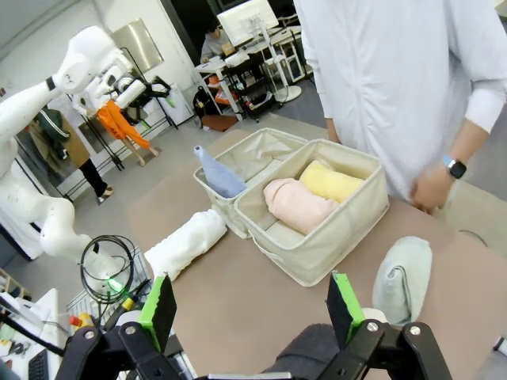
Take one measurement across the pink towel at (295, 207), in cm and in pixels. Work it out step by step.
Physical span ≈ 9.2 cm
Opposite edges: (287, 223), (306, 188)
Apparent span = √((306 − 287)² + (223 − 188)²) = 40 px
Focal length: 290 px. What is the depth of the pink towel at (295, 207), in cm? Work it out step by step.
Distance from the camera = focal length × physical span ÷ apparent span = 290 × 9.2 ÷ 40 = 66.7 cm
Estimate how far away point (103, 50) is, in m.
0.573
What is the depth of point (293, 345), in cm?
42.6
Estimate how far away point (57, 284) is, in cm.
259.9
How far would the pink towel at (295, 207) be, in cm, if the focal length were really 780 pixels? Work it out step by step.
Distance from the camera = focal length × physical span ÷ apparent span = 780 × 9.2 ÷ 40 = 179.4 cm
